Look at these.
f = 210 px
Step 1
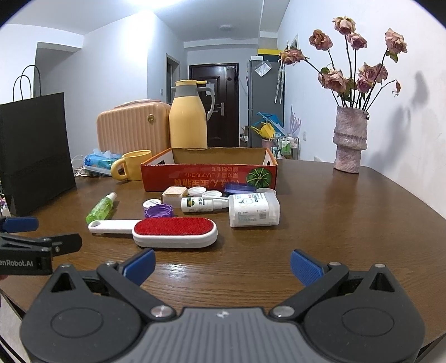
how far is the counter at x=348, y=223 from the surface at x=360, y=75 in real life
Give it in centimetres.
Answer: 49.2
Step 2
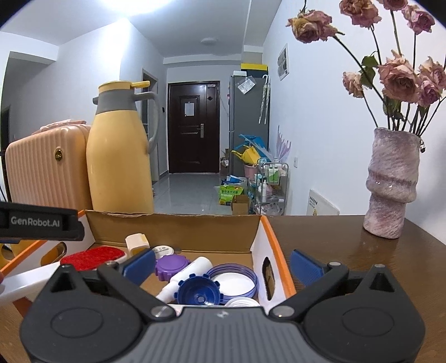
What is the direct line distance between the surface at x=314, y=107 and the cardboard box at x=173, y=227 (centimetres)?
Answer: 134.3
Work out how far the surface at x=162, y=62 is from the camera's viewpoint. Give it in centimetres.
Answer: 365.7
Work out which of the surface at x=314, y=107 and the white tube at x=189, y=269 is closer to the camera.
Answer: white tube at x=189, y=269
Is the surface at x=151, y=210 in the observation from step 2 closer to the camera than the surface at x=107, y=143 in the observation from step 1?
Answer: yep
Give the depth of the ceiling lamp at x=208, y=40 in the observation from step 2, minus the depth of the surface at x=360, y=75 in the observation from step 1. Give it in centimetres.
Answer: 246.2
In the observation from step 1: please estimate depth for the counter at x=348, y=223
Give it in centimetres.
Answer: 35.1
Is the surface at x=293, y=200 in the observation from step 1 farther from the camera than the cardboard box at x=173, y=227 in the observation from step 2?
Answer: yep
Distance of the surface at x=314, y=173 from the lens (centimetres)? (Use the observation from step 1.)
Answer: 64.7
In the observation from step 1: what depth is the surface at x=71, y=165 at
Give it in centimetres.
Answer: 55.4
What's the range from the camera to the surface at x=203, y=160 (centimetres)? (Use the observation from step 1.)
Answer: 68.9
